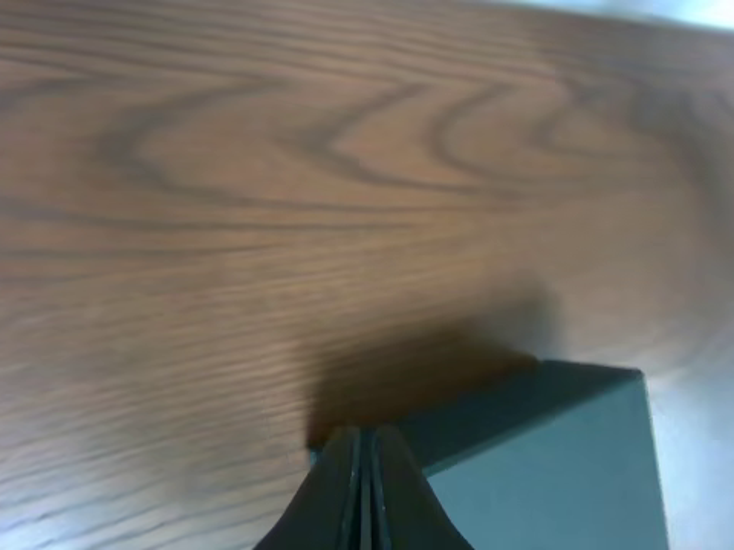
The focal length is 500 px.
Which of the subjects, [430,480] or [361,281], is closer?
[430,480]

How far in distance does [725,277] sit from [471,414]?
40.2 centimetres

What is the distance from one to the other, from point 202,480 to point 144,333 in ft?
0.275

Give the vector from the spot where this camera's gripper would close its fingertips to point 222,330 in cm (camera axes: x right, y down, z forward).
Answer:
(-7.7, -0.3, 17.5)

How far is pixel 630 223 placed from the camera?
45.3 centimetres

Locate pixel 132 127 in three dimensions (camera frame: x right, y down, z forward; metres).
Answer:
(-0.121, -0.076, 0.254)

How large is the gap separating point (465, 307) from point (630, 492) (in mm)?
153

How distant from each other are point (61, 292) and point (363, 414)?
18.0cm

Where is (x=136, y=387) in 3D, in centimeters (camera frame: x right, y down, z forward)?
(-11.6, 5.7, 24.8)

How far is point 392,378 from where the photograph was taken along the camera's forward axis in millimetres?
322

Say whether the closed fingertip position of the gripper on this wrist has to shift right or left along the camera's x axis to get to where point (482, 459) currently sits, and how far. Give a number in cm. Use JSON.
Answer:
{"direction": "right", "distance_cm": 6.0}

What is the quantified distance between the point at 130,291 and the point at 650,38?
52.1cm

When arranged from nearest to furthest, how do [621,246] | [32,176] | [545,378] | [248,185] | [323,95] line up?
[32,176] < [248,185] < [323,95] < [545,378] < [621,246]

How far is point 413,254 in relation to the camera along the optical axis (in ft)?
1.098

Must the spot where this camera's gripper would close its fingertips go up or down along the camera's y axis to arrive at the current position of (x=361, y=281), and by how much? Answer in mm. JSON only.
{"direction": "up", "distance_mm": 29}

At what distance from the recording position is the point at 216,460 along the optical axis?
0.869ft

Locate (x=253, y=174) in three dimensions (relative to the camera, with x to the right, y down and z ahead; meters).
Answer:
(-0.065, -0.057, 0.283)

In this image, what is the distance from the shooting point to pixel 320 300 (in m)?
0.300

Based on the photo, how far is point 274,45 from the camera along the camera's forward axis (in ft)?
0.965

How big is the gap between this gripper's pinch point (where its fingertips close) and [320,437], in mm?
211

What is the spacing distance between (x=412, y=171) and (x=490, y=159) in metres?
0.073

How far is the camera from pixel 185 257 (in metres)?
0.263

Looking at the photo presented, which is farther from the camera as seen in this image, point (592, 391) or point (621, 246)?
point (621, 246)

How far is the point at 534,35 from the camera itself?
0.405 m

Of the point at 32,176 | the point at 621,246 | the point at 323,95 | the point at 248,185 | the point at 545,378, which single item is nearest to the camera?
the point at 32,176

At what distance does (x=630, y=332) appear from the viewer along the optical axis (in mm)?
445
